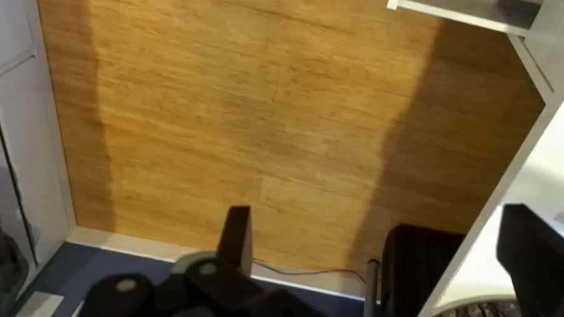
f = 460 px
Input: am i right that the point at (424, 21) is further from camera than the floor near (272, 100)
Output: No.
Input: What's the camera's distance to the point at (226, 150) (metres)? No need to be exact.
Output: About 1.65 metres.
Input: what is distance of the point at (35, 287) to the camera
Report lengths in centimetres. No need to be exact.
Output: About 181 centimetres.
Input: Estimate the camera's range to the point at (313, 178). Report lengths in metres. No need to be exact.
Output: About 1.64 metres.
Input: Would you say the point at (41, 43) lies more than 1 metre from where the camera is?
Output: Yes.
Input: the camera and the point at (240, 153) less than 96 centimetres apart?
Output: No.
